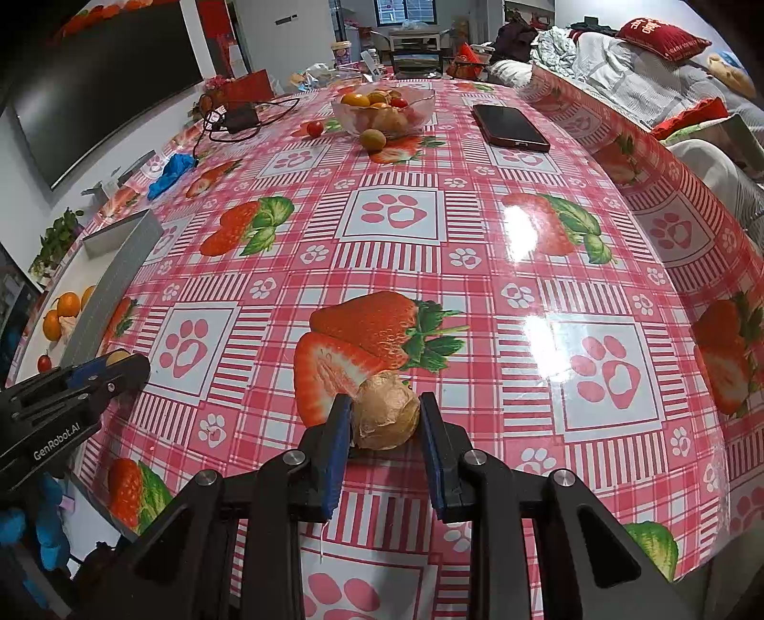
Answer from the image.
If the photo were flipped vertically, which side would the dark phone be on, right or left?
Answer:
right
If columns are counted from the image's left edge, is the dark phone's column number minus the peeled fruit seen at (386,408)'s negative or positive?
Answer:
positive
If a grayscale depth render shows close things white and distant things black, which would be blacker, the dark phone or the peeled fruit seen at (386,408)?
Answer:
the dark phone
